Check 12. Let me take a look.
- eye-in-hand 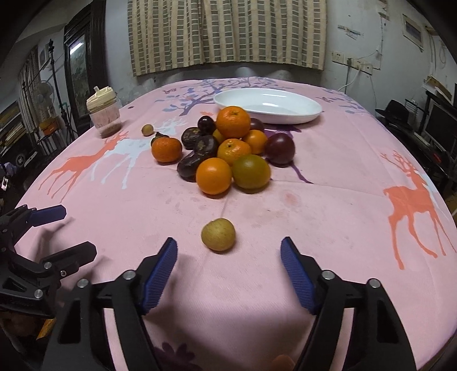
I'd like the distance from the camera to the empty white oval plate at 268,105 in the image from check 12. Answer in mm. 405
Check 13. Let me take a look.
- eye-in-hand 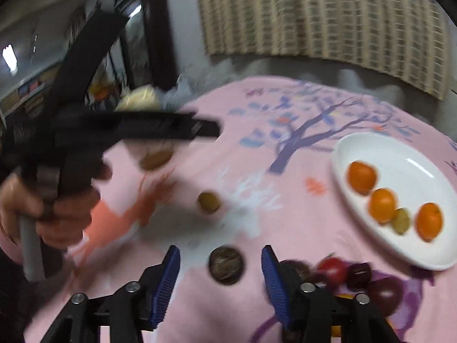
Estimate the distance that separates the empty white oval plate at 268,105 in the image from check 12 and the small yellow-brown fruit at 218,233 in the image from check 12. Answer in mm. 395
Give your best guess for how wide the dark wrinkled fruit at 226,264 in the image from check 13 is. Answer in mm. 34
